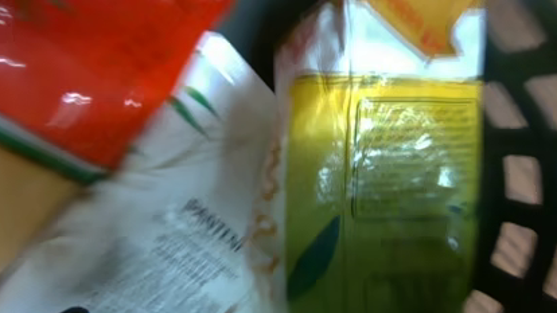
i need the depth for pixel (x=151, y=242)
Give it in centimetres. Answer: Around 11.3 centimetres
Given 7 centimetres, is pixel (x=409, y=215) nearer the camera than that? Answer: No
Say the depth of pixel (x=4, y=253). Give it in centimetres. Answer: Around 10.4 centimetres
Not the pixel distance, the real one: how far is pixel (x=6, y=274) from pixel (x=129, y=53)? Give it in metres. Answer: Around 0.059 metres
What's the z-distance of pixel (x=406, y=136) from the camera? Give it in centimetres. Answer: Around 9.0 centimetres
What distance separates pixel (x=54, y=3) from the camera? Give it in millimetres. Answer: Around 93 millimetres
